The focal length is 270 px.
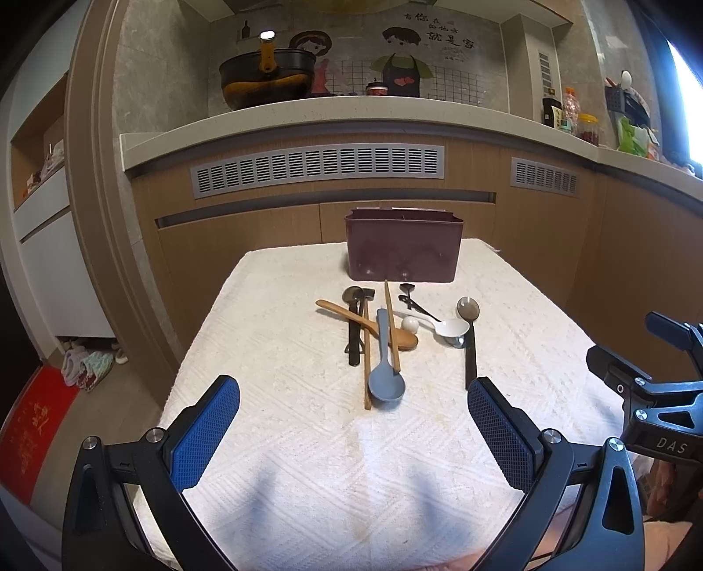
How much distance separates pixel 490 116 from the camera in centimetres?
45.4

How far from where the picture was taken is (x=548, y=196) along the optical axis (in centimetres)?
57.4

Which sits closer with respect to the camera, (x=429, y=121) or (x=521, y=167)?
(x=429, y=121)

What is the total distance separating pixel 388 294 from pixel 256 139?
0.435 m

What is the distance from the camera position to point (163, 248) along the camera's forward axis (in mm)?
584

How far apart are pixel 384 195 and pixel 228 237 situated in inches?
15.03

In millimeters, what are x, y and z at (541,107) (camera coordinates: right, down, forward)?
(791, -796, 708)

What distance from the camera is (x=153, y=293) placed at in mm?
612

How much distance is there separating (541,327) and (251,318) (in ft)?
1.335

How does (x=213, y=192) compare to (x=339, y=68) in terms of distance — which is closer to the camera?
(x=213, y=192)

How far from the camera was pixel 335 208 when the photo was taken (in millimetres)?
582

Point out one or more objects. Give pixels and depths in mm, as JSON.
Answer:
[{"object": "wooden spoon", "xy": [365, 322], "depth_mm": 327}, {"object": "desk", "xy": [527, 334], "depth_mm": 299}, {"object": "maroon caddy", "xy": [404, 251], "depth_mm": 408}, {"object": "wooden chopsticks", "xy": [367, 363], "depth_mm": 276}, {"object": "white ceramic spoon", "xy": [444, 326], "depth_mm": 308}]

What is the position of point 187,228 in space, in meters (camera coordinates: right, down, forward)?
(-0.412, -0.171, 0.569)

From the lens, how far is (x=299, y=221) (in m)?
0.590

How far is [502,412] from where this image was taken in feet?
0.257

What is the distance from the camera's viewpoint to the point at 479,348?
28.9 centimetres

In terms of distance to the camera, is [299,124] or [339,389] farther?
[299,124]

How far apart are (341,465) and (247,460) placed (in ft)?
0.255
